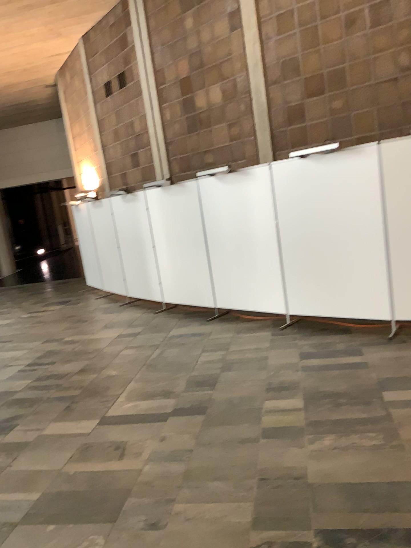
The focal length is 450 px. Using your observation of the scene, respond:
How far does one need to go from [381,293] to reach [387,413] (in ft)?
5.96

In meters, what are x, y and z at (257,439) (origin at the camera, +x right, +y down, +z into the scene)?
(0.36, 1.18, 3.13)

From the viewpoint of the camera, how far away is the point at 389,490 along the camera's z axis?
242 cm

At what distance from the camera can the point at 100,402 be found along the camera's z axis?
13.6ft

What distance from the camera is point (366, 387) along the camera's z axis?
3641 mm

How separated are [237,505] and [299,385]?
4.99 ft

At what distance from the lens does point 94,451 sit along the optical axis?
3.28 meters

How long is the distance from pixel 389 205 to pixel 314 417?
7.64 ft

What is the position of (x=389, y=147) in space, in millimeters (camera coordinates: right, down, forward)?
(1800, -1170, 4422)

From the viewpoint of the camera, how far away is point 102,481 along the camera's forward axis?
2.90m

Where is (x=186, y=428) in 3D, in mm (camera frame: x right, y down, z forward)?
(-138, 1207, 3428)

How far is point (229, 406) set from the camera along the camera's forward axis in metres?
3.67

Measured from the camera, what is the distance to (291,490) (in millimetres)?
2547

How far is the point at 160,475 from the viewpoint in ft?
9.43

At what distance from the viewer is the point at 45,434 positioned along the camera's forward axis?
367cm

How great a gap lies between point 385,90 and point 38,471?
4641 millimetres
